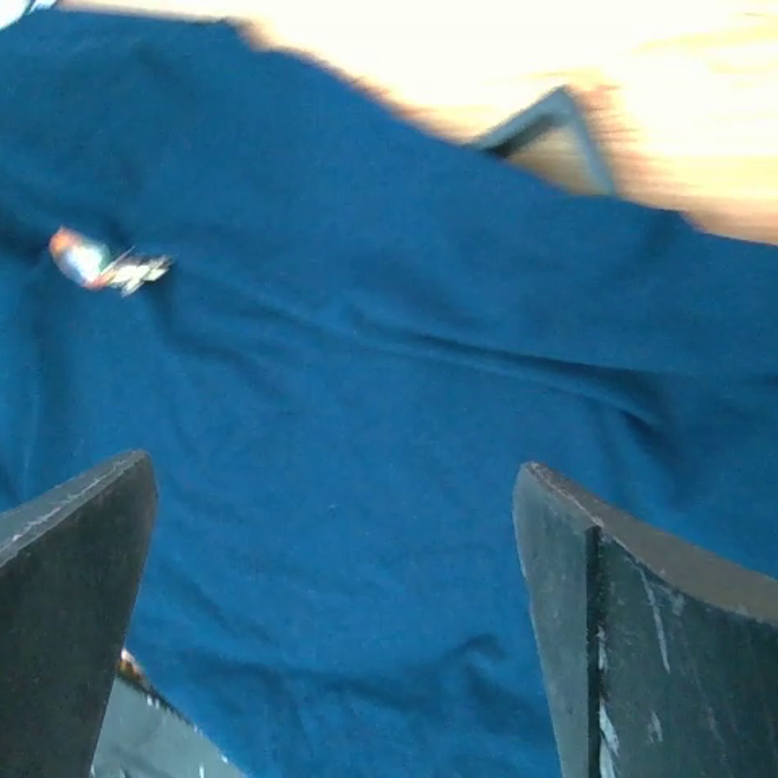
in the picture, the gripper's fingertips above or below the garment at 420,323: below
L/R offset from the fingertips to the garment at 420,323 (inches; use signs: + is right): 1.3
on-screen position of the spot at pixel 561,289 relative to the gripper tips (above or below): above
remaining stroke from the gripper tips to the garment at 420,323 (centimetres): 13.2
